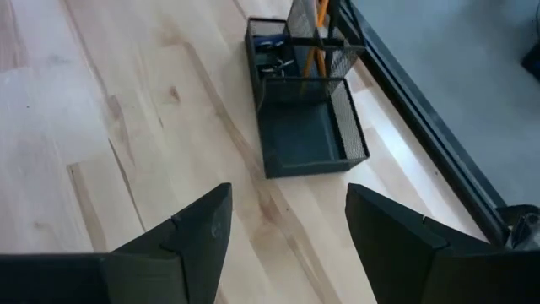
> gripper-frame offset to the orange pencil at pixel (321, 14)?
Right: 5.0 centimetres / up: 9.3 centimetres / forward: 25.2 centimetres
